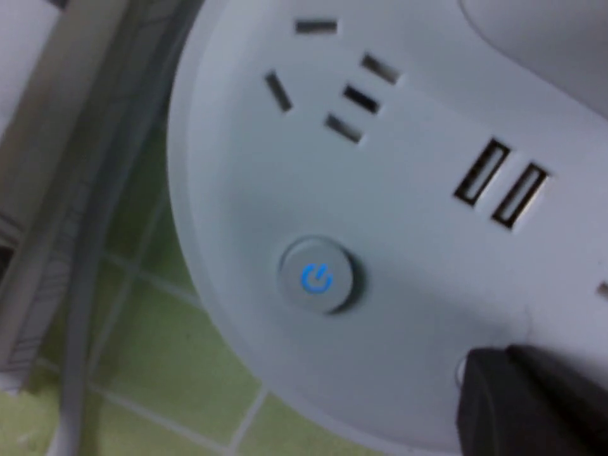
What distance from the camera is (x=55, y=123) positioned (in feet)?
0.397

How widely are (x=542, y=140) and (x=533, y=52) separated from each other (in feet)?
0.065

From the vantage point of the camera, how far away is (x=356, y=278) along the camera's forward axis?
4.69 inches

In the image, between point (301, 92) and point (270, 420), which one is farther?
point (270, 420)

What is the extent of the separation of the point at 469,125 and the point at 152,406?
11.9cm

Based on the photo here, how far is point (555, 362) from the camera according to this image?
0.114m

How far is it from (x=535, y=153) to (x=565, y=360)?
4.5cm

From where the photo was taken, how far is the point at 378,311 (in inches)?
4.76

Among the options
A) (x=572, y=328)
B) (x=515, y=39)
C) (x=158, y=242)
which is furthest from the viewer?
(x=158, y=242)

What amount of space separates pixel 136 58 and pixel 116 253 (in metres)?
0.053

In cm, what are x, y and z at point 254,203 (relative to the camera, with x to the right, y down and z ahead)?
(-1.0, -0.5, 11.7)

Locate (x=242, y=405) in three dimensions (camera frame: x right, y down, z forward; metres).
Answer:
(-0.018, 0.051, 0.166)

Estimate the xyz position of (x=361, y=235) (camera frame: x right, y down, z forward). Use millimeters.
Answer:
(12, 1, 117)

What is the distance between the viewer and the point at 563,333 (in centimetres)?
12.0

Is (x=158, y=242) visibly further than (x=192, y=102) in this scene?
Yes

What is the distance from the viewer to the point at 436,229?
11.5 centimetres

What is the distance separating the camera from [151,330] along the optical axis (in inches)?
6.34

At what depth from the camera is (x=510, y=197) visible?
11.3 centimetres

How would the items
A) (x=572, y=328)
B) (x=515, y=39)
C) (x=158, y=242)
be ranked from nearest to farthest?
(x=515, y=39) → (x=572, y=328) → (x=158, y=242)

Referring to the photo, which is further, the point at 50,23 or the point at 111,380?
the point at 111,380

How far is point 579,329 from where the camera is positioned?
11.9 cm

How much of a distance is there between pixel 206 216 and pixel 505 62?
0.065 meters
